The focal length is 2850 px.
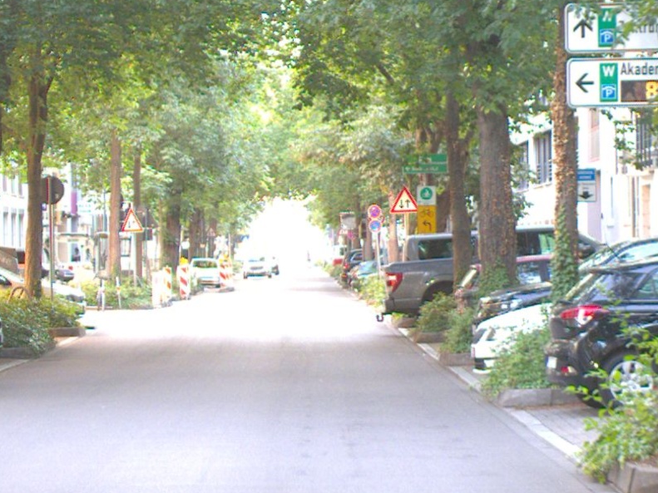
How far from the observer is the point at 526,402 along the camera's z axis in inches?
1178

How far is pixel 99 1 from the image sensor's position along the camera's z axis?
44.1 meters

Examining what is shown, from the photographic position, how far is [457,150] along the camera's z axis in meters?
61.4

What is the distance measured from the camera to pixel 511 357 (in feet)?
109

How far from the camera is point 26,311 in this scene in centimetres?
4934

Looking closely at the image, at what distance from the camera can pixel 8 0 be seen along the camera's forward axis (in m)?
43.6
